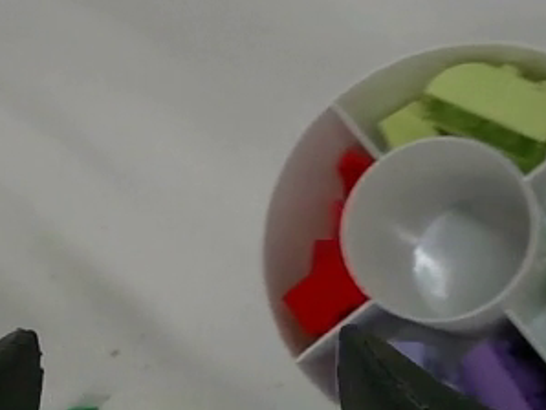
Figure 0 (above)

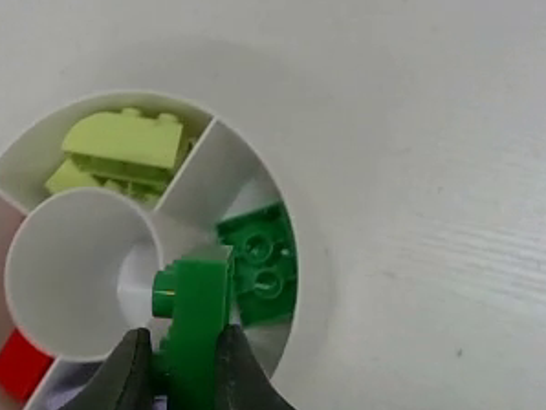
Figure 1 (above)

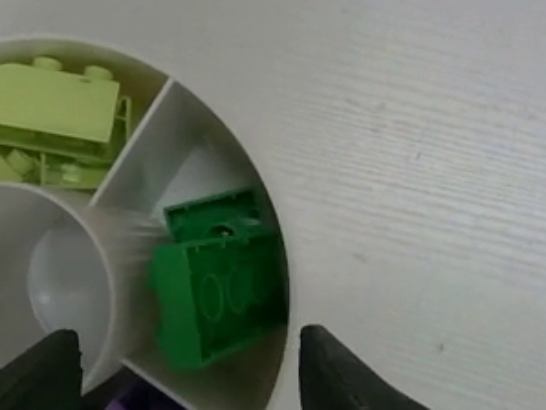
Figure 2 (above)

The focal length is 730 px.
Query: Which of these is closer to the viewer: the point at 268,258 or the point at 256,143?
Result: point at 268,258
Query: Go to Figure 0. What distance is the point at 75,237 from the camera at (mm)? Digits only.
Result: 455
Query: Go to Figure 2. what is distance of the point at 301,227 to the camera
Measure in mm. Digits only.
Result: 291
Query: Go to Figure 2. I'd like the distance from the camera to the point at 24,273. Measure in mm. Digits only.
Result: 255
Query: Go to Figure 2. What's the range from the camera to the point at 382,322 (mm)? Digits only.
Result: 287
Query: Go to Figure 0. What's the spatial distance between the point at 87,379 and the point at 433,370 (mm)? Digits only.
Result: 242
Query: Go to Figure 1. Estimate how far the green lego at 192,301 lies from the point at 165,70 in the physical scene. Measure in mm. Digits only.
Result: 260
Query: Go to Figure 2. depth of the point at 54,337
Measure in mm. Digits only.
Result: 133
